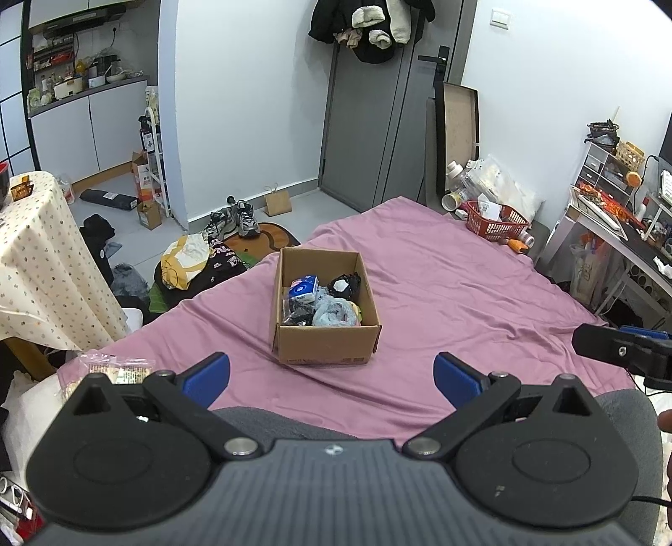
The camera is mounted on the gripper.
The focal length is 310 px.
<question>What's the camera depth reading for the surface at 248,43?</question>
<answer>The camera is 106.5 cm from the surface at 248,43.</answer>
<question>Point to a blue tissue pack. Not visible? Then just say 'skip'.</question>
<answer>303,288</answer>
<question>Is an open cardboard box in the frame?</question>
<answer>yes</answer>
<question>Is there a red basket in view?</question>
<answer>yes</answer>
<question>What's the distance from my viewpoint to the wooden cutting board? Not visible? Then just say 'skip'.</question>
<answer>skip</answer>
